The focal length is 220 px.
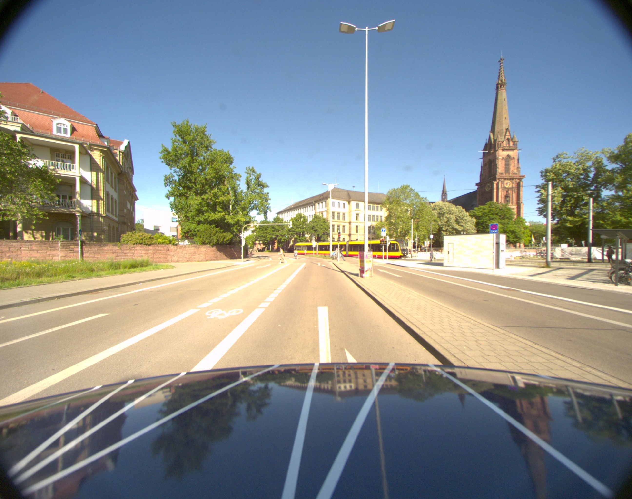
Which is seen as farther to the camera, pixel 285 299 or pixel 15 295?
pixel 15 295

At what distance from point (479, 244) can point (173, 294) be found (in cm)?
2095

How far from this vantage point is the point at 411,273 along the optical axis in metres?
15.1

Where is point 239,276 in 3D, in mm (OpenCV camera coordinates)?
(-5259, 1635, 14961)

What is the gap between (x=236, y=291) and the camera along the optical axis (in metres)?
9.56

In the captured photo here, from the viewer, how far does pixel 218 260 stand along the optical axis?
106ft

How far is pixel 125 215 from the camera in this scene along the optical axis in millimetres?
42456

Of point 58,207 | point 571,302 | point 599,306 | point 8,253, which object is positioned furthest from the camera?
point 58,207

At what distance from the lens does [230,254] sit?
116ft

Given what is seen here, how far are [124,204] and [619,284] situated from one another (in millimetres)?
58263

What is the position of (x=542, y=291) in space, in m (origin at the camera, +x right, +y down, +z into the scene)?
(9.04, 1.59, 8.92)

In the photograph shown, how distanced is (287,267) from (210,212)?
75.1 feet

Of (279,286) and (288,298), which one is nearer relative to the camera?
(288,298)

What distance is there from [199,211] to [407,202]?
5286 centimetres

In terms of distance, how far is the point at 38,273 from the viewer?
37.0ft

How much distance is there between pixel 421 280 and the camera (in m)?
11.8

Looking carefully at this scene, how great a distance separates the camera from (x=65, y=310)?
688 centimetres

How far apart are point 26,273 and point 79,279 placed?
202 cm

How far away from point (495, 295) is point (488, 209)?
89.2m

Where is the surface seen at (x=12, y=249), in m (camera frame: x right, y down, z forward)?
(-24.27, -0.23, 17.69)

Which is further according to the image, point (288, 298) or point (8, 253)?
point (8, 253)

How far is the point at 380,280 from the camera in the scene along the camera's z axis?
35.3 ft

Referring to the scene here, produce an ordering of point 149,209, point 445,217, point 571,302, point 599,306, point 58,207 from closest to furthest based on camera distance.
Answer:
point 599,306, point 571,302, point 58,207, point 445,217, point 149,209
